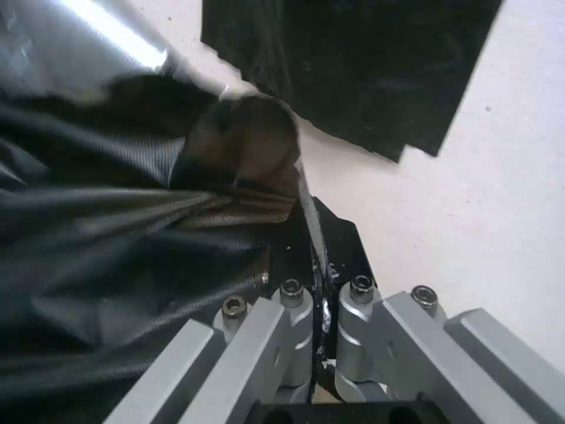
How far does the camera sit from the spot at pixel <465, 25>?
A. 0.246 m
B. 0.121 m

A

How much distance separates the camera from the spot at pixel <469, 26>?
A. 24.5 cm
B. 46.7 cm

A

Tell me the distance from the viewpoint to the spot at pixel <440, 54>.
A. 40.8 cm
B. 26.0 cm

B

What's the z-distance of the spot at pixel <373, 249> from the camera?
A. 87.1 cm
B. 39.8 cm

B

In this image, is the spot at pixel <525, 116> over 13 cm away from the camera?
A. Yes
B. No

A

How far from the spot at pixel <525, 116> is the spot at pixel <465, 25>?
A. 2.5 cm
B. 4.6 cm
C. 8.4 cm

C

